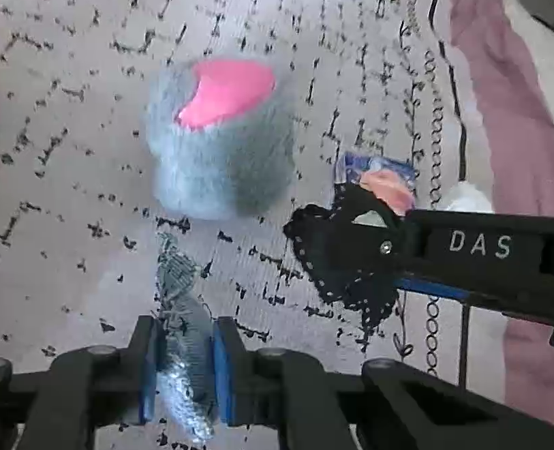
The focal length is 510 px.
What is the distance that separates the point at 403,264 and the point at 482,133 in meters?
0.34

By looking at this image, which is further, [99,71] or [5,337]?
[99,71]

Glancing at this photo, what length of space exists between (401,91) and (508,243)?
0.31m

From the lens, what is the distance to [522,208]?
0.38 meters

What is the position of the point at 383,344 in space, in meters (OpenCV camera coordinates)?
(0.062, 0.067, 0.279)

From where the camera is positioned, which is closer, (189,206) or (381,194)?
(189,206)

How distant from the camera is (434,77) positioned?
43.8cm

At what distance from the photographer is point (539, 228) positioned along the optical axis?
0.11 metres

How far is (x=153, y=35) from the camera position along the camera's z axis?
31.1 cm

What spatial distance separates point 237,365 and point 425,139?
1.050 feet

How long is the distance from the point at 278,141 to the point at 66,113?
0.409ft

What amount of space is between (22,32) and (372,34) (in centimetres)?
29.0

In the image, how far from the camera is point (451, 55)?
18.88 inches

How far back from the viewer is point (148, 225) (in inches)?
9.78

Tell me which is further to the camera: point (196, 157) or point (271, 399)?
point (196, 157)

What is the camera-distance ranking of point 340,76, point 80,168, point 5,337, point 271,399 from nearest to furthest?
1. point 271,399
2. point 5,337
3. point 80,168
4. point 340,76

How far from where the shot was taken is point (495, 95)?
0.46 meters

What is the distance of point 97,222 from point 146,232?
0.082ft

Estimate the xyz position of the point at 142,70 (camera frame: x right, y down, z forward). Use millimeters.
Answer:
(-81, -95, 293)

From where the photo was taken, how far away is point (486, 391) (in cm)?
29.7

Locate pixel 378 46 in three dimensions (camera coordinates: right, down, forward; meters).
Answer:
(0.092, -0.151, 0.414)

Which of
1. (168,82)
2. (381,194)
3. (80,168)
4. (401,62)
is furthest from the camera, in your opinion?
(401,62)

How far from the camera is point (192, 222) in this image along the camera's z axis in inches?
10.22
